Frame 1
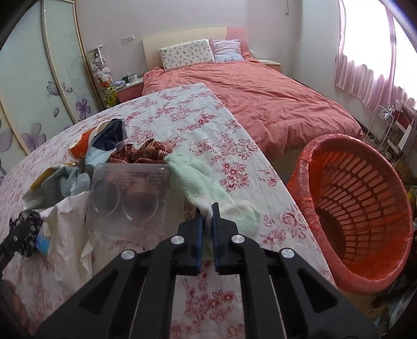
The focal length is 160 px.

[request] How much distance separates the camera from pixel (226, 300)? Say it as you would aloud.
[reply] Nine centimetres.
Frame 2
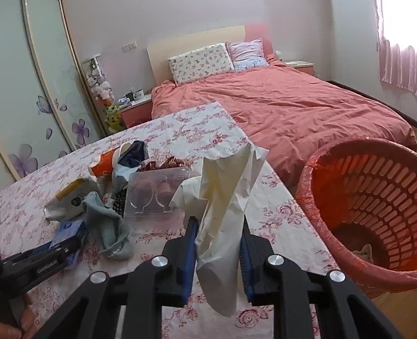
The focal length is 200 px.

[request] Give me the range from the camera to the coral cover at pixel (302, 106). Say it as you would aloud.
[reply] One hundred four centimetres.
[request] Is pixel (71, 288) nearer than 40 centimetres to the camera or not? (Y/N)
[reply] Y.
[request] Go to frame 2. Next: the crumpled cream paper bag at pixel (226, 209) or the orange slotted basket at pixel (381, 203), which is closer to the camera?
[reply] The crumpled cream paper bag.
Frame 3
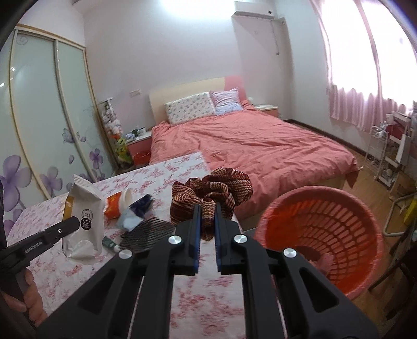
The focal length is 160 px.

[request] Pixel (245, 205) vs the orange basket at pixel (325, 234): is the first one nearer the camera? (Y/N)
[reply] N.
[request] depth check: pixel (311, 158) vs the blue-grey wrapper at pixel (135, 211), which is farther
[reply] Pixel (311, 158).
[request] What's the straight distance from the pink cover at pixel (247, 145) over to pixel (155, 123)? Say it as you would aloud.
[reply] One hundred sixty-one centimetres.
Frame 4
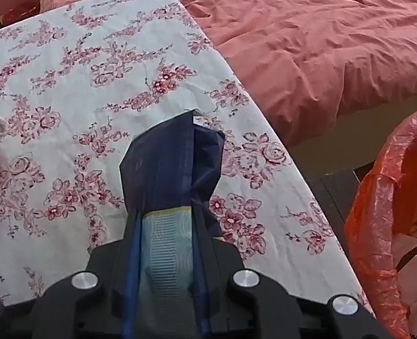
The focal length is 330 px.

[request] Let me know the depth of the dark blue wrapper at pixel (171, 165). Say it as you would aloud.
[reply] Twelve centimetres.
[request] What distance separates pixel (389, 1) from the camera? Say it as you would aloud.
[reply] Eighty-six centimetres.
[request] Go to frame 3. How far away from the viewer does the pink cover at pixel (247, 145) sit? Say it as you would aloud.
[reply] One hundred seventeen centimetres.
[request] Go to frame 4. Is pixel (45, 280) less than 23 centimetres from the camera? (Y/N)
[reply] Y.
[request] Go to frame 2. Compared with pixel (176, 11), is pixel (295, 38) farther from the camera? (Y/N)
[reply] Y.
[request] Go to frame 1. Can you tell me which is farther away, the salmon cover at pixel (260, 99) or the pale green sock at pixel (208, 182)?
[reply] The salmon cover.
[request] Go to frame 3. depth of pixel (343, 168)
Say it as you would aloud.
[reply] Seventy-eight centimetres.
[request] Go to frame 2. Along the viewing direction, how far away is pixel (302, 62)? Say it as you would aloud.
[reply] Two hundred twenty-six centimetres.
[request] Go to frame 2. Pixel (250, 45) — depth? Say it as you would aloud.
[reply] Two hundred seven centimetres.
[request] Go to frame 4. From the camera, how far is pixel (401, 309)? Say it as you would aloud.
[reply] Fourteen centimetres.
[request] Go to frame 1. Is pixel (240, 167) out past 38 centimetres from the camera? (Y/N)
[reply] N.
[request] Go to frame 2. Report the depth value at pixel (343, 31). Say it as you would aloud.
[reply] One hundred eighty-nine centimetres.
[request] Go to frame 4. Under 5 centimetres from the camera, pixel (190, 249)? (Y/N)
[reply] N.
